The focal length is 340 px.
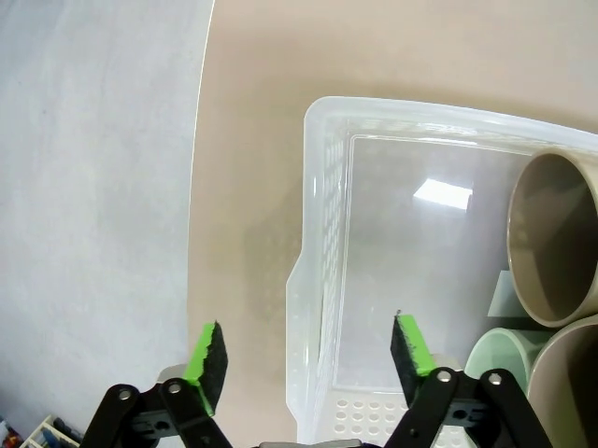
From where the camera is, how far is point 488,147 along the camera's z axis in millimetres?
168

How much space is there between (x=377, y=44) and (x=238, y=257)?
0.155 meters

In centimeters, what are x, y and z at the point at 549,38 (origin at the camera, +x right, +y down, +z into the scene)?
(14.9, -11.3, 13.7)

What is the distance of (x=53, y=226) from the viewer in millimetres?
1325

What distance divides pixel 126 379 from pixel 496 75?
1.946 m

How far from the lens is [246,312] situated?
0.758ft

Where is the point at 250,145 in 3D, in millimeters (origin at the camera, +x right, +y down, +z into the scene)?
(-28, -49, 193)

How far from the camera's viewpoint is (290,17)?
6.50 inches

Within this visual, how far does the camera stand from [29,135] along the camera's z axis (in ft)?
3.978

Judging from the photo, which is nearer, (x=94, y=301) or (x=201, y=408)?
(x=201, y=408)

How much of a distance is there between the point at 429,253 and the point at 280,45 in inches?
5.88

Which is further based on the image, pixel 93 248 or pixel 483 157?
pixel 93 248

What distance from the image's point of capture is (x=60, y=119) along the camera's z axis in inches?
45.52

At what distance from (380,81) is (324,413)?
0.249 m

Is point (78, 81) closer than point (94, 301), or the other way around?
point (78, 81)

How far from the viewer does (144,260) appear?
49.77 inches

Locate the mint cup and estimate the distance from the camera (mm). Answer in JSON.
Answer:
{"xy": [493, 359], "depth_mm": 188}

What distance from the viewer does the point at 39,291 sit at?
4.888ft
